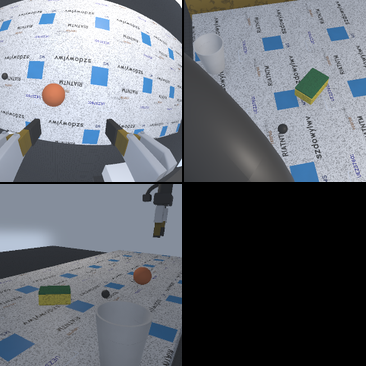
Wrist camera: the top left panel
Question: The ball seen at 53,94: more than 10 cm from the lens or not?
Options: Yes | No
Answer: Yes

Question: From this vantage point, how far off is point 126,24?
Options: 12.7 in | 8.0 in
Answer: 12.7 in

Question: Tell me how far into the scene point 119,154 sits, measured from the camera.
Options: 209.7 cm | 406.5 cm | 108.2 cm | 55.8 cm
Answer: 108.2 cm

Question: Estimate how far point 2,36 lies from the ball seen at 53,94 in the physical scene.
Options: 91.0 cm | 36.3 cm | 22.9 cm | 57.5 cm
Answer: 36.3 cm

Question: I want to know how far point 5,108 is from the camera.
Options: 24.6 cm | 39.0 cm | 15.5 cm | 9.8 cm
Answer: 24.6 cm

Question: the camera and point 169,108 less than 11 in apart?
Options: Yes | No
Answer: No

